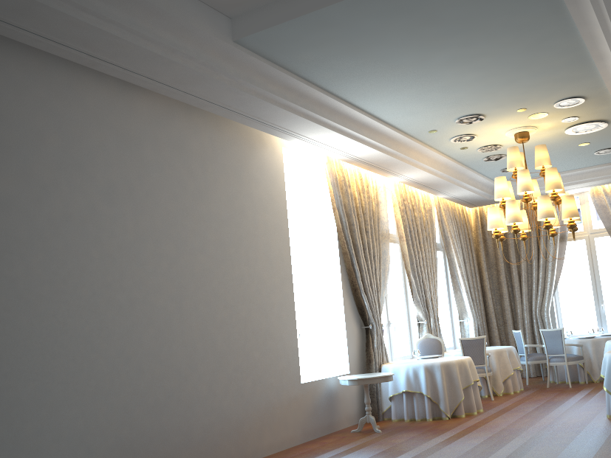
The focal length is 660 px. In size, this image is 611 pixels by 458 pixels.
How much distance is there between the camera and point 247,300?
806 cm

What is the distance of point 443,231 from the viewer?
14.2 metres

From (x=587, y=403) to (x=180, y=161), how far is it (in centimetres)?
699

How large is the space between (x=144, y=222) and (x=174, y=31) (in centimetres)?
196

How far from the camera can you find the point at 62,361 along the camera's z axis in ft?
18.8

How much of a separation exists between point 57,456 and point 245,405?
8.43ft

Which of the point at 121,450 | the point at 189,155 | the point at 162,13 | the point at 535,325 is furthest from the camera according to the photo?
the point at 535,325

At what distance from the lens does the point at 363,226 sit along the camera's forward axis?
10700 millimetres

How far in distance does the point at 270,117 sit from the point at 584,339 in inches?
324

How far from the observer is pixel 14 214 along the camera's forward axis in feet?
18.3

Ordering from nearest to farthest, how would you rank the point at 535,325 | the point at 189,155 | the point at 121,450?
the point at 121,450, the point at 189,155, the point at 535,325

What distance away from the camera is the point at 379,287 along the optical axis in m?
10.8

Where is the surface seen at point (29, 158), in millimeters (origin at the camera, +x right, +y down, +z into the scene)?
(-2386, -614, 5786)

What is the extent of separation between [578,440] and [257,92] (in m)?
5.21

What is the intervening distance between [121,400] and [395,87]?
4.76 meters

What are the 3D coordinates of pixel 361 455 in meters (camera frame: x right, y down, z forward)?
(0.64, 2.58, 7.40)

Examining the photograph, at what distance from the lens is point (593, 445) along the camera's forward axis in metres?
6.74

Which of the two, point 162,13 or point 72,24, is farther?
point 162,13

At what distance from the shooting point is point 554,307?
14.7 metres

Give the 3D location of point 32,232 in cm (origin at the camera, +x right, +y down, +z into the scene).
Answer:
(-233, 3, 570)

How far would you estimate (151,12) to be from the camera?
225 inches

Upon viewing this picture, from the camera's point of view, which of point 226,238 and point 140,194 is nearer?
point 140,194

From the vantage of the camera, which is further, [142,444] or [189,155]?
[189,155]
